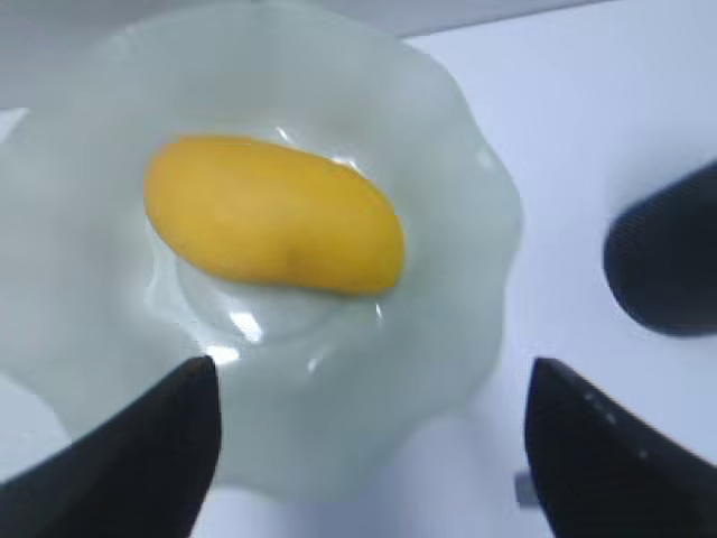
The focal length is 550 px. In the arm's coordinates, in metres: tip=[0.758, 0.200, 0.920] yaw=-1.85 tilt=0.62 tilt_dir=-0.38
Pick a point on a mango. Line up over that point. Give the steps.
Mango: at (273, 229)
Spot straight below the gripper: (343, 401)
Gap right in the image ≈ -0.030 m
Gap up in the image ≈ 0.065 m
Image right, in the arm's axes = (cos(yaw), sin(yaw)) = (cos(-1.85), sin(-1.85)) = (-0.276, -0.961)
Image up, in the arm's axes = (-sin(yaw), cos(yaw)) = (0.961, -0.276)
Move = gap right × image right + gap up × image up = -0.030 × (-0.276, -0.961) + 0.065 × (0.961, -0.276) = (0.071, 0.011) m
Target = tip + move = (0.758, 0.200) + (0.071, 0.011) = (0.829, 0.211) m
Length of the move = √(0.071² + 0.011²) = 0.072 m
Lined up already (within 0.02 m)? 0.072 ≥ 0.02, so no
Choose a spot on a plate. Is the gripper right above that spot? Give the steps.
Plate: at (472, 224)
Spot straight below the gripper: (343, 401)
Gap right in the image ≈ 0.053 m
Gap up in the image ≈ 0.076 m
Image right, in the arm's axes = (cos(yaw), sin(yaw)) = (cos(-1.85), sin(-1.85)) = (-0.276, -0.961)
Image up, in the arm's axes = (-sin(yaw), cos(yaw)) = (0.961, -0.276)
Move = gap right × image right + gap up × image up = 0.053 × (-0.276, -0.961) + 0.076 × (0.961, -0.276) = (0.058, -0.072) m
Target = tip + move = (0.758, 0.200) + (0.058, -0.072) = (0.816, 0.128) m
Length of the move = √(0.058² + (-0.072)²) = 0.092 m
Lined up (within 0.02 m)? 0.092 ≥ 0.02, so no
